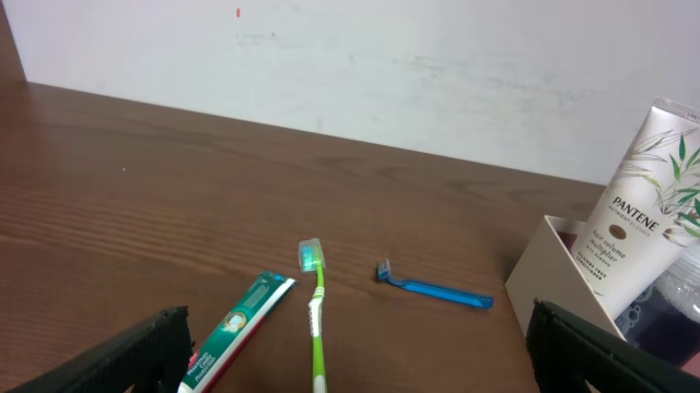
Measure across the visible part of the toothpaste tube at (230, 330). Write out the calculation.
True span ≈ 2.2 cm
Endpoints: (220, 323), (244, 342)
Span in pixels = √((244 - 220)² + (342 - 323)²) = 31 px
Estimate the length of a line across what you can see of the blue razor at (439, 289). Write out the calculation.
True span ≈ 11.1 cm
Endpoints: (377, 267), (489, 308)
Span in pixels = √((489 - 377)² + (308 - 267)²) = 119 px
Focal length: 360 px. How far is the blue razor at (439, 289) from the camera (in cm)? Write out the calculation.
Distance = focal length × true span / span in pixels = 360 × 11.1 / 119 = 33.6 cm
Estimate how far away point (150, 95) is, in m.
0.591
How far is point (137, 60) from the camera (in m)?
0.562
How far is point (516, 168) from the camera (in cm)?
63.4
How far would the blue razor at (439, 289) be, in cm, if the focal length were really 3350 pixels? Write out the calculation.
Distance = focal length × true span / span in pixels = 3350 × 11.1 / 119 = 312.5 cm
